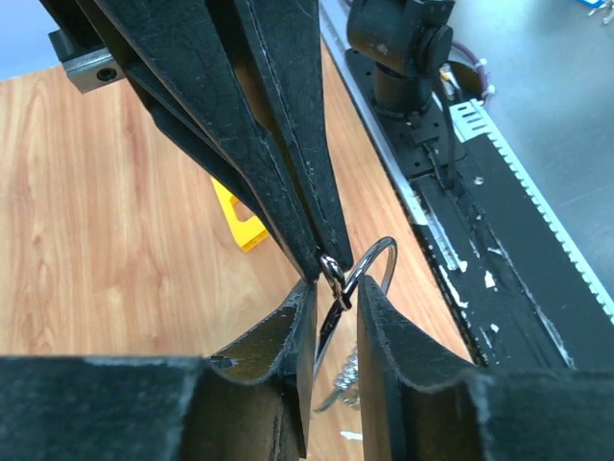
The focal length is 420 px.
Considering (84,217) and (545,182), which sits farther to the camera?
(84,217)

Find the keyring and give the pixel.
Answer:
(386, 252)

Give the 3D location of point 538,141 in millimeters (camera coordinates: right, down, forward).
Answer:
(249, -96, 425)

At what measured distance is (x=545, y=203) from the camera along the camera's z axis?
0.39 metres

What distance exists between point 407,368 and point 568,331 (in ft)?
1.12

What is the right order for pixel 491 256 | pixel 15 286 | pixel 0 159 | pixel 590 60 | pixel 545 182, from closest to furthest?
pixel 491 256 < pixel 545 182 < pixel 15 286 < pixel 590 60 < pixel 0 159

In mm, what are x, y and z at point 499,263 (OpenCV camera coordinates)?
(180, 31, 373)

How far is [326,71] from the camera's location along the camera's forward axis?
510 mm

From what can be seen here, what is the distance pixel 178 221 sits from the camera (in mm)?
441

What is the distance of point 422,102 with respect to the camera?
1.442 ft

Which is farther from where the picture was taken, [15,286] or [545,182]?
[15,286]

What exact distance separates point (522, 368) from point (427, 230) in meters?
0.15

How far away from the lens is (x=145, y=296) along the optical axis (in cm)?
40.9

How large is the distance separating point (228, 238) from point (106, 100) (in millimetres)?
264

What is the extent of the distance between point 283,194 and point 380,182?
33.7 centimetres

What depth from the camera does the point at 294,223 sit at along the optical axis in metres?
0.11

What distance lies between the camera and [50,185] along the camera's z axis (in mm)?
484

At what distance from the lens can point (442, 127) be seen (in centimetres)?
43.9
